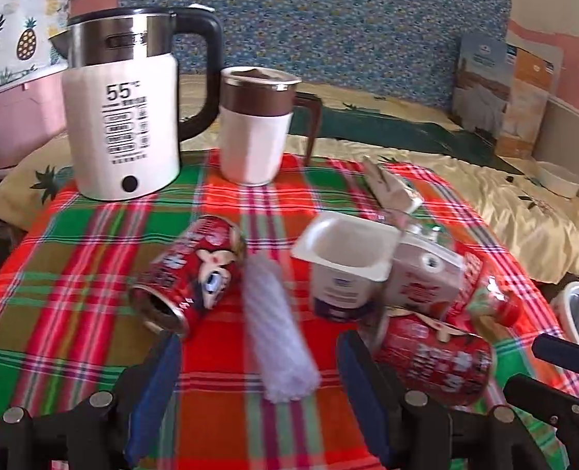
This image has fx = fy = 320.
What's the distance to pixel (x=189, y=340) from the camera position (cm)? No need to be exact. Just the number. 20
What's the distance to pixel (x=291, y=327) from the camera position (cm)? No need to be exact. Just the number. 18
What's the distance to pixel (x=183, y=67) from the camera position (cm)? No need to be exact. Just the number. 127
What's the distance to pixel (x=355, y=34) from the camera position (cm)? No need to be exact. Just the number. 124
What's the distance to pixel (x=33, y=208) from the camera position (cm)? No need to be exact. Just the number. 51
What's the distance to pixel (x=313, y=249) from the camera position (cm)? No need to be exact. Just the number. 21
